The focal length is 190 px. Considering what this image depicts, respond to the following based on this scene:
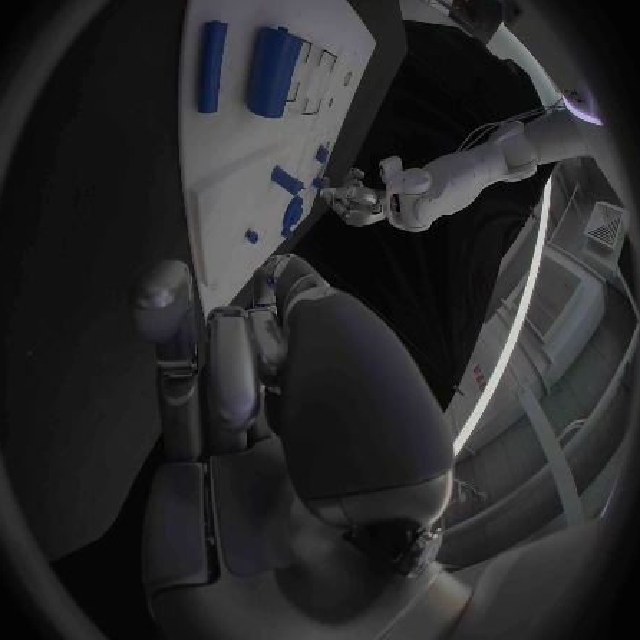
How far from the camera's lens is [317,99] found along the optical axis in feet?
0.58

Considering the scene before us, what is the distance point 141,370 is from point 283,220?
32.0cm

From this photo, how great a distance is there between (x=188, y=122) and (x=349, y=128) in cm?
45.4

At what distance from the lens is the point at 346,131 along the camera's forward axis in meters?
0.39

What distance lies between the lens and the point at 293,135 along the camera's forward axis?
210 millimetres

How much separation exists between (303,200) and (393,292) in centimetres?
61.5

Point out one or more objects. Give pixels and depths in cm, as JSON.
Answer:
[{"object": "board", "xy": [233, 162], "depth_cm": 15.0}]

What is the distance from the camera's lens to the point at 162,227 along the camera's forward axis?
0.12 metres

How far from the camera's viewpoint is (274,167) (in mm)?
201

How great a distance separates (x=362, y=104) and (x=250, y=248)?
412mm

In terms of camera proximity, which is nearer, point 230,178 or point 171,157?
point 171,157

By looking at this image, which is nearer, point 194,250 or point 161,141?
point 161,141

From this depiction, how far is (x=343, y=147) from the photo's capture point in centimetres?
45.5

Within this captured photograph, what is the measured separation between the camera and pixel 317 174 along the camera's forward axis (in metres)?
0.40

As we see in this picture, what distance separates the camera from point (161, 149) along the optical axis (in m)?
0.09

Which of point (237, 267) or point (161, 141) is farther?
point (237, 267)

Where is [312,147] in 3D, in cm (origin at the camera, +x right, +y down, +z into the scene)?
(-1.0, -22.4, 26.7)

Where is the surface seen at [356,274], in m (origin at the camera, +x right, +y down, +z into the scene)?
(0.165, -0.162, 0.858)
